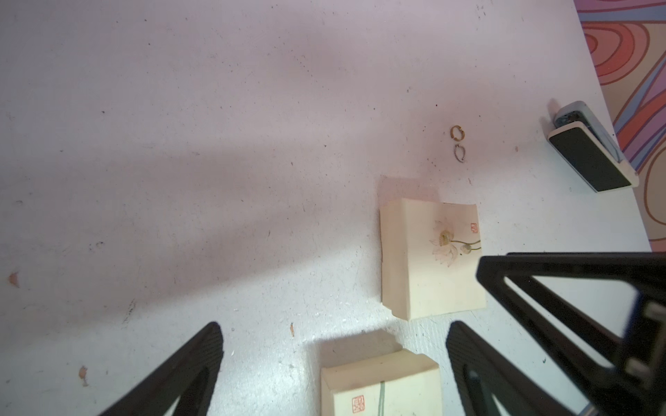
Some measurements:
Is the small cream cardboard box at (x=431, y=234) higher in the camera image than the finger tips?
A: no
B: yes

B

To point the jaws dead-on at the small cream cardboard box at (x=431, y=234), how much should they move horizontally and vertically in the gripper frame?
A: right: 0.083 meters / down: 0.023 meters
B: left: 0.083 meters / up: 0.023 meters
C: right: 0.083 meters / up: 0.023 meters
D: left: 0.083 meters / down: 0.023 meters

A

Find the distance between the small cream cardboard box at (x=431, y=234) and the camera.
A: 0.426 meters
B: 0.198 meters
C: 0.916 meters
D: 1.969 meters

B

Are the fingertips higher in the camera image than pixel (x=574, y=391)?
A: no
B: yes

B

